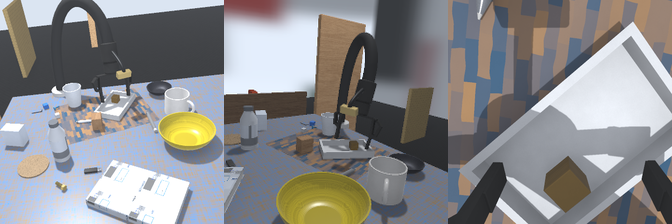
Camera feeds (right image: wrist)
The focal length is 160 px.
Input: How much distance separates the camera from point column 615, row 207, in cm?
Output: Point column 615, row 207 sits about 16.5 cm away.
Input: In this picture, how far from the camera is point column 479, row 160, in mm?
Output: Depth: 132 mm.
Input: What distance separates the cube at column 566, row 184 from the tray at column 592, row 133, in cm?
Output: Straight line: 4.9 cm.
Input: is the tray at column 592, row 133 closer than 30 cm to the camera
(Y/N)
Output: Y
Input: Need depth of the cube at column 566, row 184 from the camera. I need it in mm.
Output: Roughly 128 mm.
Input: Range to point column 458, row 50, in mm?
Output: Roughly 142 mm from the viewpoint.
